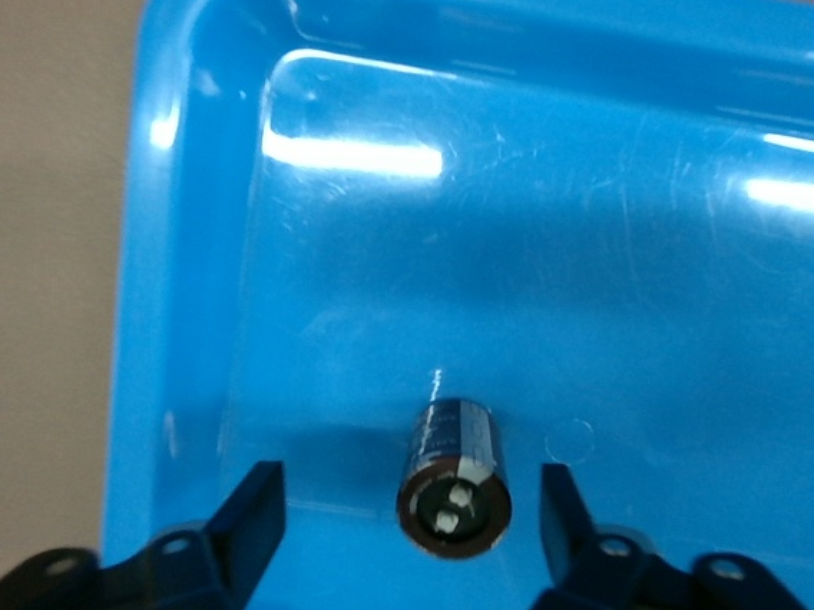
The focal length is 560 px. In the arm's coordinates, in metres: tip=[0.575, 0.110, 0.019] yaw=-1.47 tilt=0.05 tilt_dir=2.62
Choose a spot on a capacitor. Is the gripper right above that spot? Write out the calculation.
Capacitor: at (455, 480)
Going straight down, the gripper lands at: (411, 505)
Error right in the image ≈ 0.014 m
Error up in the image ≈ 0.017 m
Image right, in the arm's axes = (cos(yaw), sin(yaw)) = (cos(-1.47), sin(-1.47)) = (0.101, -0.995)
Image up, in the arm's axes = (-sin(yaw), cos(yaw)) = (0.995, 0.101)
Move = error right × image right + error up × image up = 0.014 × (0.101, -0.995) + 0.017 × (0.995, 0.101) = (0.018, -0.012) m
Goal = tip + move = (0.575, 0.110) + (0.018, -0.012) = (0.593, 0.098) m
Distance to move = √(0.018² + (-0.012)²) = 0.022 m
Lined up (within 0.02 m)? 0.022 ≥ 0.02, so no
